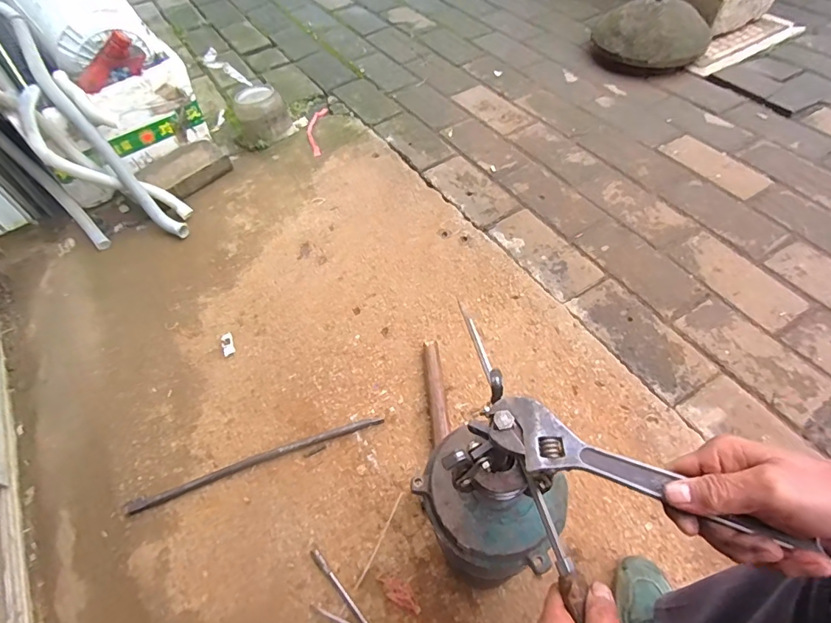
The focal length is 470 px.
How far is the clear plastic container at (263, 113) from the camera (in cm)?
152.1
